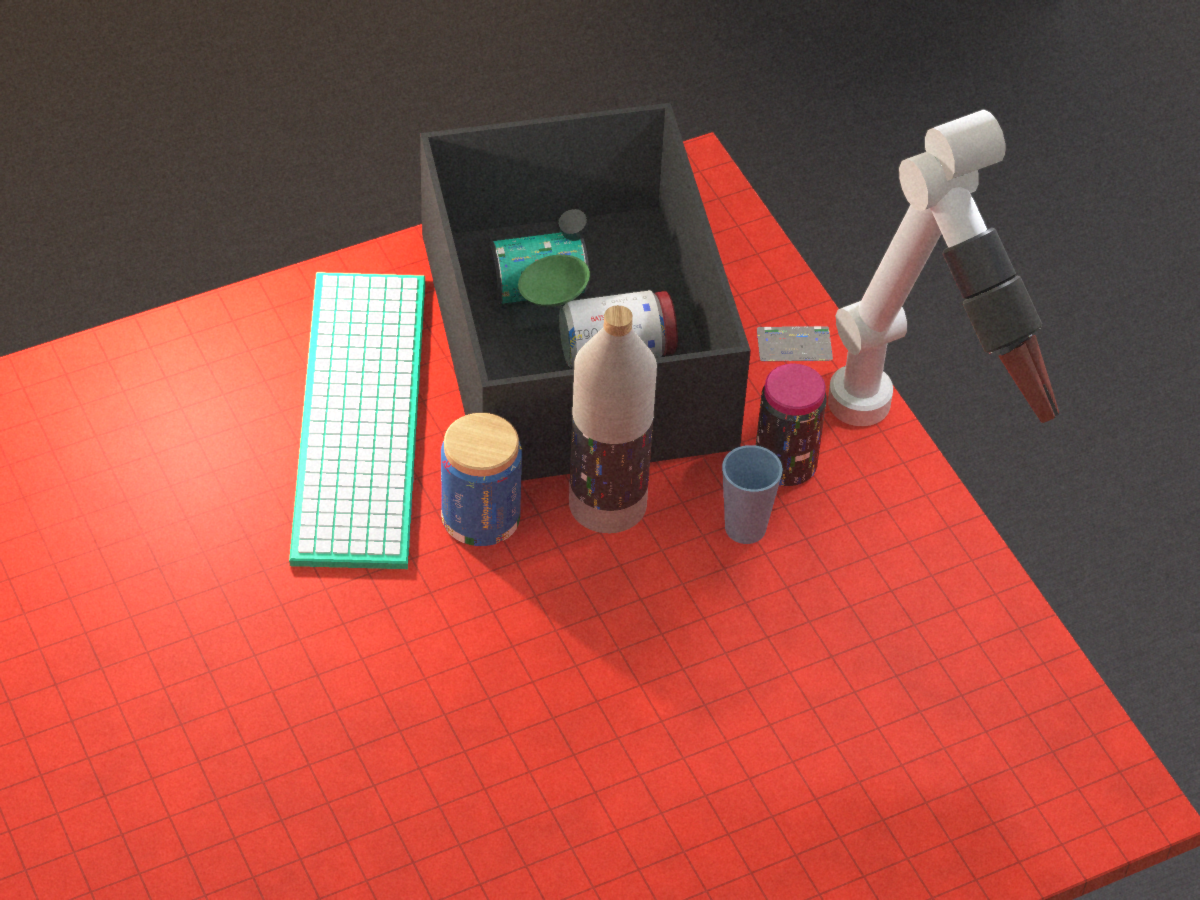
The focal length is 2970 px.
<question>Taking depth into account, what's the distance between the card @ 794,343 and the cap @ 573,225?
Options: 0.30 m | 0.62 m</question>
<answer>0.30 m</answer>
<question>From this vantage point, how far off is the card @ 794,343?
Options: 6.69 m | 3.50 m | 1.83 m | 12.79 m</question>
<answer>3.50 m</answer>
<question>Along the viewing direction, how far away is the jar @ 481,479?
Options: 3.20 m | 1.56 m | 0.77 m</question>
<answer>3.20 m</answer>
